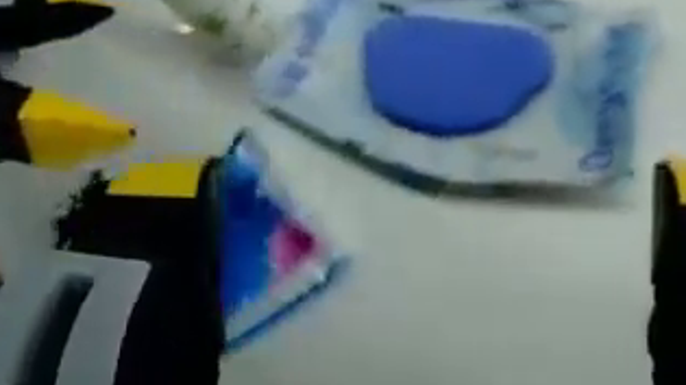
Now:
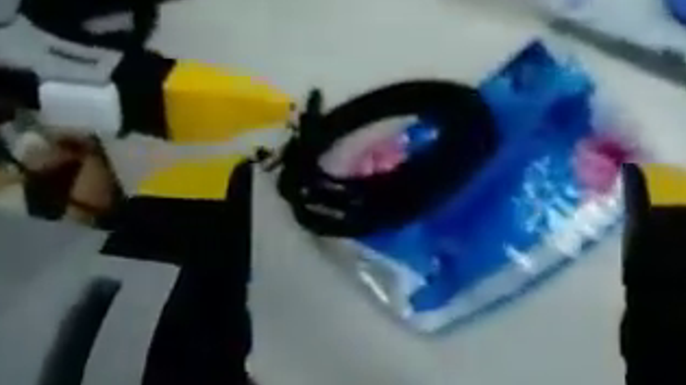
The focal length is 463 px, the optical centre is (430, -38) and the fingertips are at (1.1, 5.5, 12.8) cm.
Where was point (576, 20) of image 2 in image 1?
[284, 110]
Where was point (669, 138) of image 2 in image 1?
[350, 230]
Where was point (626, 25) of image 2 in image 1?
[324, 115]
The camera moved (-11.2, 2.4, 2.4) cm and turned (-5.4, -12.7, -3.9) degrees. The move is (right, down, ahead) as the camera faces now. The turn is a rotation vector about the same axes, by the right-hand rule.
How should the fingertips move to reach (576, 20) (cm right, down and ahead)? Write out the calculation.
Match in image 1: (284, 110)
Lens distortion: too large to triangulate
Depth by eye ~ 23.9 cm
Right of the camera ~ 7.8 cm
Down from the camera ~ 3.1 cm
Offset = (right, down, depth) - fingertips = (7.8, 3.1, 23.9) - (1.1, 5.5, 12.8) = (6.7, -2.4, 11.1) cm
Would the fingertips close on that exact spot? no
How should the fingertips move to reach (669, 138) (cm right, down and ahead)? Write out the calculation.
Match in image 1: (350, 230)
Lens distortion: too large to triangulate
Depth by eye ~ 18.5 cm
Right of the camera ~ 11.2 cm
Down from the camera ~ 8.3 cm
Offset = (right, down, depth) - fingertips = (11.2, 8.3, 18.5) - (1.1, 5.5, 12.8) = (10.1, 2.8, 5.7) cm
Would the fingertips close on that exact spot? no
